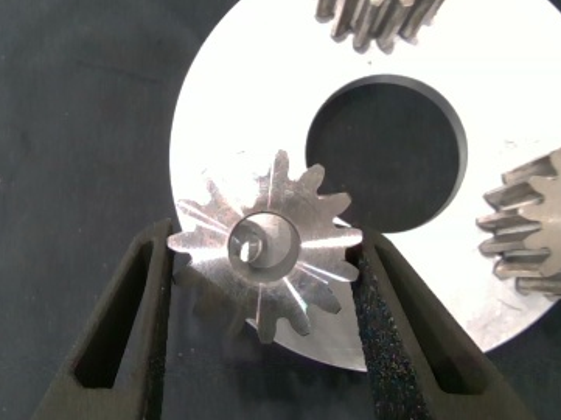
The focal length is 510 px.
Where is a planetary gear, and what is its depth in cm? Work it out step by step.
Location: (378, 7)
Edge pixels: (316, 14), (434, 14)
Size in the image = 434 - 316 = 118 px
Physical size: about 3.6 cm
Depth = focal length * physical size / size in the image = 510 * 3.6 / 118 = 15.6 cm
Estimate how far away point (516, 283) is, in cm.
15.6
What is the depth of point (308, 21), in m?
0.168
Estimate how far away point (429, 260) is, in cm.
16.0
